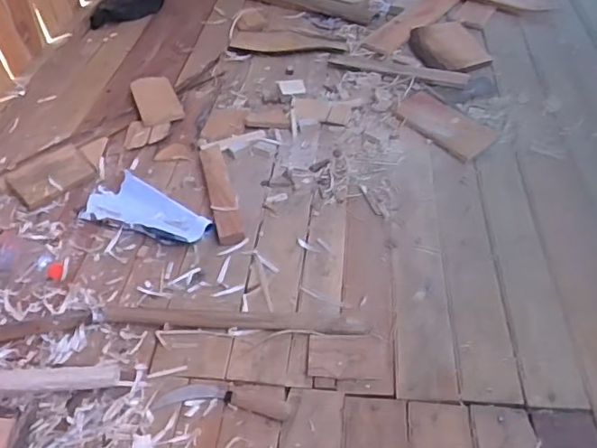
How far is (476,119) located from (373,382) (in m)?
0.73

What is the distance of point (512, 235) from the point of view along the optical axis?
1034 millimetres

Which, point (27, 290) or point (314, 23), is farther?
point (314, 23)

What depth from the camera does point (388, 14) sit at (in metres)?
1.68

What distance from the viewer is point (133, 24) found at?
171.6 centimetres

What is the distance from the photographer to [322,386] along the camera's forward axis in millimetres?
828

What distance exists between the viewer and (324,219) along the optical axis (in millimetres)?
1080

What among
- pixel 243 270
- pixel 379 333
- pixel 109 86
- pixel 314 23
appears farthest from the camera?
pixel 314 23

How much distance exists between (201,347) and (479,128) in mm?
792

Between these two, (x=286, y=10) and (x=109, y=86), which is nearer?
(x=109, y=86)

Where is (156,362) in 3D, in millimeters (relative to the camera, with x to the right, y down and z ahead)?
(-221, 215, 859)

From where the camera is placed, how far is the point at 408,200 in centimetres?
112.0

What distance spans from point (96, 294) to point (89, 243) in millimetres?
129

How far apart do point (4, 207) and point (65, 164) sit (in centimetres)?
14.7

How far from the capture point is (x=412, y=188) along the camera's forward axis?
3.754ft

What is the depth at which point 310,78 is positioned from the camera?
145.2 cm

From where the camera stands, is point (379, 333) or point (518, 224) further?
point (518, 224)

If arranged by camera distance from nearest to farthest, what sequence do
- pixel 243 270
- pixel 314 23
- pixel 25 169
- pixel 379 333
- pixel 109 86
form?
pixel 379 333, pixel 243 270, pixel 25 169, pixel 109 86, pixel 314 23

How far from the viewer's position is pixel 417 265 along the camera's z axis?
3.238 ft

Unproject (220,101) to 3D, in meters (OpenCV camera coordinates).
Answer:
(-0.194, -0.303, 1.373)

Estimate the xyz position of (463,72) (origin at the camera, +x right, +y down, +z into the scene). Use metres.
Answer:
(0.427, -0.390, 1.428)

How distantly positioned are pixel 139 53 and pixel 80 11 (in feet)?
1.09

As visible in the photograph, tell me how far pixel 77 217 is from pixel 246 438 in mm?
577
